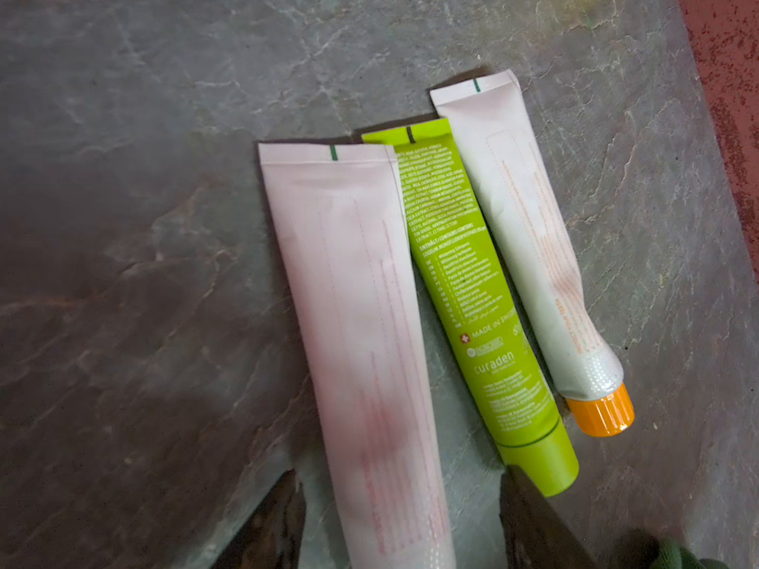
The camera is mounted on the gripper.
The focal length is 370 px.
Operator: Which side of the tube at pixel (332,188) are the jaws on in the picture, left or right?
Robot: right
Operator: In the photo, which way is toward the tube for the gripper, vertically speaking?
Robot: up
